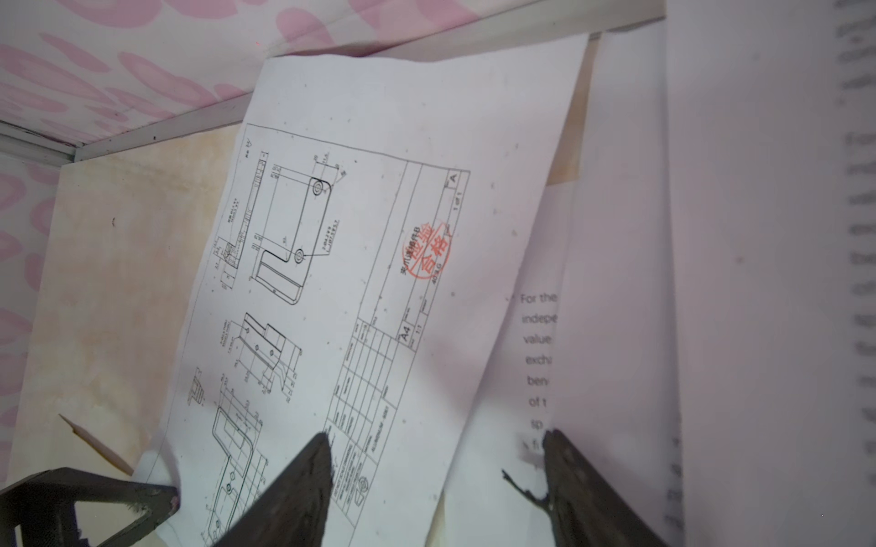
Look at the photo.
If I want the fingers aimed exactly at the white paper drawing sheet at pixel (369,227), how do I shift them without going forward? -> 29 mm to the left and 42 mm up to line up with the white paper drawing sheet at pixel (369,227).
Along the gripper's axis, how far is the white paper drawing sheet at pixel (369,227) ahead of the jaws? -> Around 75 mm forward.
